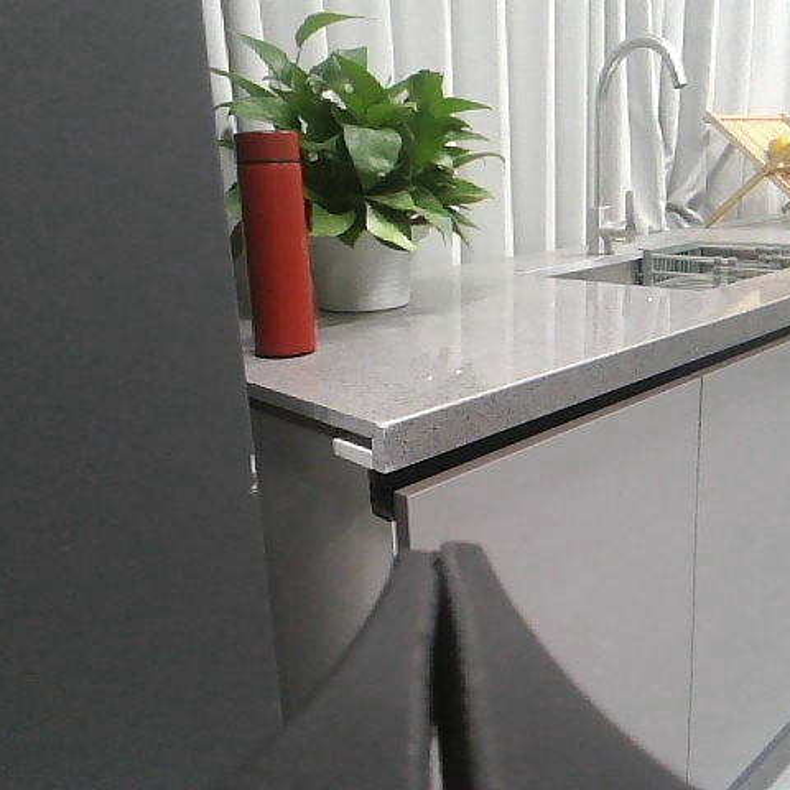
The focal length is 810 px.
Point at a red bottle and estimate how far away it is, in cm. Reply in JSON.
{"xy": [275, 244], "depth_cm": 89.6}
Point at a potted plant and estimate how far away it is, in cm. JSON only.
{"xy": [354, 163], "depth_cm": 103.7}
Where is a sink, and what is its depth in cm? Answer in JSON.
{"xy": [697, 260], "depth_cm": 179.8}
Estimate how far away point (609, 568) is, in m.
0.959
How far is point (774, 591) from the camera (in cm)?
134.1
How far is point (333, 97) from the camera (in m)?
1.146
